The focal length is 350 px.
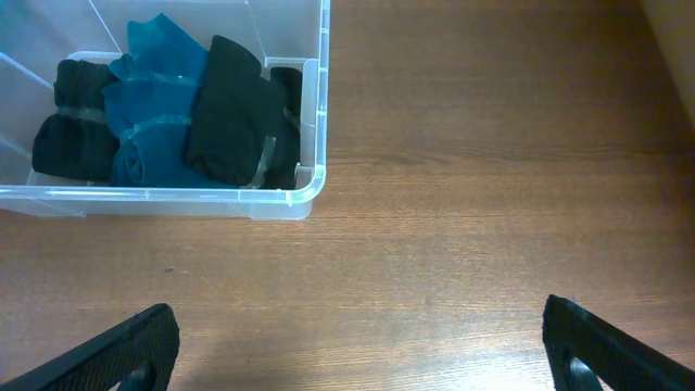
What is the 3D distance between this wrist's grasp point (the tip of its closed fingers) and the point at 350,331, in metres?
0.327

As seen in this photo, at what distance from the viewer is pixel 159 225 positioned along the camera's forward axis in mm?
430

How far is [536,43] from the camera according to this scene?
55.4 centimetres

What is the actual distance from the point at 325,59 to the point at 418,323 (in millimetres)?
307

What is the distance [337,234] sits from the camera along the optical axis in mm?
435

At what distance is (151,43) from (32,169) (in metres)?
0.211

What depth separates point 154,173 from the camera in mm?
353

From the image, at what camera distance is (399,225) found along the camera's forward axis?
0.443 metres

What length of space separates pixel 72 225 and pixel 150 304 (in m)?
0.143

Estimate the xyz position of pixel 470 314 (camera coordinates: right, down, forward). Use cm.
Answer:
(14.8, 14.0, 41.0)

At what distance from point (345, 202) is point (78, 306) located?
32.9 centimetres

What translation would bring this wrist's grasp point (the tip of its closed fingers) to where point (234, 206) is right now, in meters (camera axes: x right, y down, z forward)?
(-0.122, -0.021, 0.296)

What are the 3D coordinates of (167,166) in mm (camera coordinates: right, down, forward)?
(-180, -28, 358)

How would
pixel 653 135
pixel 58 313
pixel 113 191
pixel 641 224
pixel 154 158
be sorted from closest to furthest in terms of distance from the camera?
pixel 113 191
pixel 154 158
pixel 58 313
pixel 641 224
pixel 653 135

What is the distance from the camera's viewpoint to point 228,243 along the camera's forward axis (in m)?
0.426

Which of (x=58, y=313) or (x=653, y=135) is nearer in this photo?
(x=58, y=313)

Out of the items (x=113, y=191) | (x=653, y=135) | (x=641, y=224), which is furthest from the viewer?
(x=653, y=135)

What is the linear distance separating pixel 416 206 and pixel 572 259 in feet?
0.674

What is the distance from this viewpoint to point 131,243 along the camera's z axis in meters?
0.420

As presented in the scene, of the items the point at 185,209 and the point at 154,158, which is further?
the point at 185,209

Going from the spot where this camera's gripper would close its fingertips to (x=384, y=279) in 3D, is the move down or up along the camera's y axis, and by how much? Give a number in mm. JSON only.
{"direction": "down", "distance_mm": 67}

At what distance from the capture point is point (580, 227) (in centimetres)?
45.3

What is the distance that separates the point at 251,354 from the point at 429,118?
37.6cm

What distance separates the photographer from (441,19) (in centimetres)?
56.2

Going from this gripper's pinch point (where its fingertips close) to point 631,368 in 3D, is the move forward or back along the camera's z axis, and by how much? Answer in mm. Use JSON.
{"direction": "back", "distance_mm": 33}

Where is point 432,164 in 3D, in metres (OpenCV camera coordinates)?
(0.119, -0.040, 0.473)

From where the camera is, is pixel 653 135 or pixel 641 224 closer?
pixel 641 224
